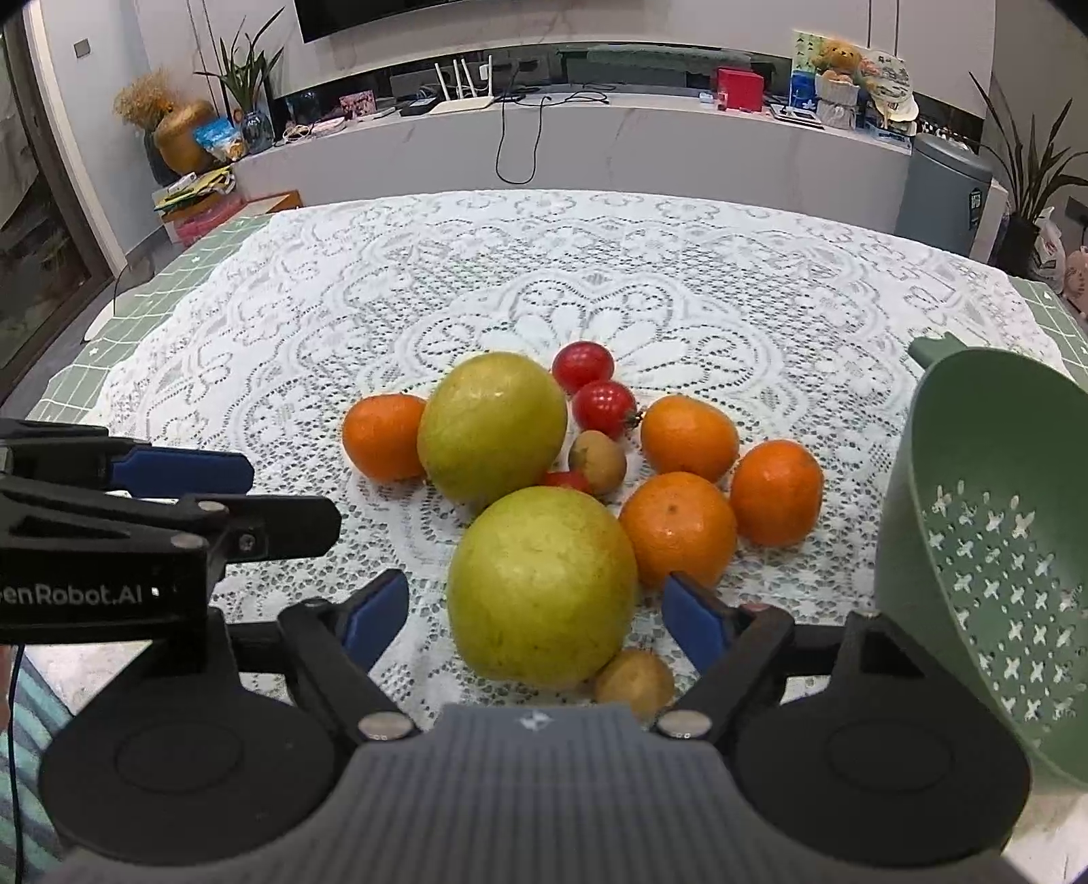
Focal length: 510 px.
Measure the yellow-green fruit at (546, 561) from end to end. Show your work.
True size ≈ 6.5 cm
Edges: (524, 683), (560, 487)
Apparent size = √((560 - 524)² + (683 - 487)²) = 199 px
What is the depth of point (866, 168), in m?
1.074
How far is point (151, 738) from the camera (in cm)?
4.3
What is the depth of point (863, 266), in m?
0.354
